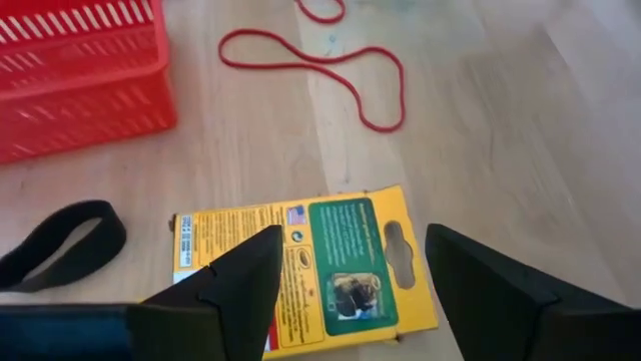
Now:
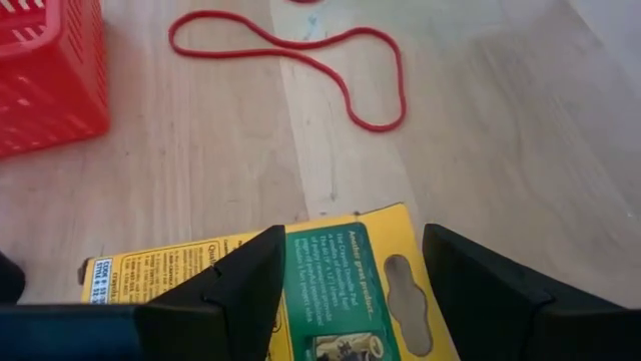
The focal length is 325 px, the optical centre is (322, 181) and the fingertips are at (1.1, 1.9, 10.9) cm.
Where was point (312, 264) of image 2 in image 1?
[332, 225]
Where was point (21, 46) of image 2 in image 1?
[141, 70]
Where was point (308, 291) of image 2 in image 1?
[330, 243]
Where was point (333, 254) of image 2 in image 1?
[347, 219]
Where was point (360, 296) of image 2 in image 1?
[365, 248]
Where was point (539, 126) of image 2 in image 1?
[510, 133]
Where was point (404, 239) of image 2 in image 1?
[399, 210]
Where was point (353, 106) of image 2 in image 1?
[363, 111]
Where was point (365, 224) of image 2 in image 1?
[371, 199]
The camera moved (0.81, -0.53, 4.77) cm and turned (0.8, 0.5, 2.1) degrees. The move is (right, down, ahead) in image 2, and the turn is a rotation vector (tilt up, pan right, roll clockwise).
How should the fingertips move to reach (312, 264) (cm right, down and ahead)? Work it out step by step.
Match in image 1: (332, 225)
Lens distortion: small
With the camera's turn undone = (332, 225) rotated by (-0.8, -0.5, -2.1) degrees = (331, 229)
Shift in y = 229 − 264 = -35 px
Pixels from centre = 229 − 181 = 48 px
Depth = (focal length × move down − pixels from centre × move ahead) ÷ shift = (325 × (-0.53) − 48 × 4.77) ÷ (-35) = (-172.25 − 228.96) ÷ (-35) = -401.21 ÷ (-35) = 11.5 cm
Right of the camera = (x − centre x) × depth ÷ focal length = (312 − 322) × 11.5 ÷ 325 = -0.4 cm
Down from the camera = (y − centre y) × depth ÷ focal length = (264 − 181) × 11.5 ÷ 325 = 2.9 cm
From the fingertips = (right, down, depth) − fingertips = (-0.4, 2.9, 11.5) − (1.1, 1.9, 10.9) = (-1.5, 1.0, 0.6) cm
Between the fingers? maybe
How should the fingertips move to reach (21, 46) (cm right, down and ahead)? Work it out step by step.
Match in image 1: (141, 70)
Lens distortion: small
With the camera's turn undone = (141, 70) rotated by (-0.8, -0.5, -2.1) degrees = (134, 81)
Shift in x = 134 − 21 = 113 px
Pixels from centre = 134 − 322 = -188 px
Depth = (focal length × move right − pixels from centre × move ahead) ÷ shift = (325 × 0.81 − (-188) × 4.77) ÷ 113 = (263.25 − (-896.76)) ÷ 113 = 1160.01 ÷ 113 = 10.3 cm
Right of the camera = (x − centre x) × depth ÷ focal length = (21 − 322) × 10.3 ÷ 325 = -9.5 cm
Down from the camera = (y − centre y) × depth ÷ focal length = (46 − 181) × 10.3 ÷ 325 = -4.3 cm
From the fingertips = (right, down, depth) − fingertips = (-9.5, -4.3, 10.3) − (1.1, 1.9, 10.9) = (-10.6, -6.2, -0.6) cm
Between the fingers? no
